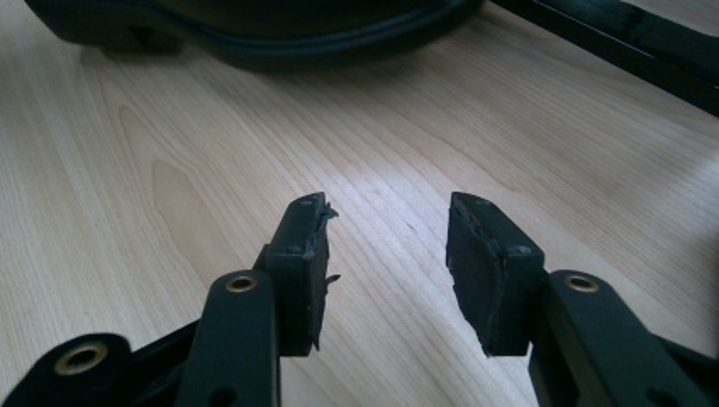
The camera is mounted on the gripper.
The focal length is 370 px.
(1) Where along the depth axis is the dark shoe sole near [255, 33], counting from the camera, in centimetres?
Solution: 17.0 centimetres from the camera.
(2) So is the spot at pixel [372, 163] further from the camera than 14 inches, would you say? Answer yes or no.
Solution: No.
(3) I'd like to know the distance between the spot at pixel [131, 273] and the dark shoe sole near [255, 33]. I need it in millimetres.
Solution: Straight line: 131 millimetres.
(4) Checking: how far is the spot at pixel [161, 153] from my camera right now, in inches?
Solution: Roughly 8.4 inches.
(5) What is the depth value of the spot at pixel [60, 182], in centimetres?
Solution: Maybe 21.7 centimetres.
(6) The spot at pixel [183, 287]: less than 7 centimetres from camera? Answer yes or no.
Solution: No.
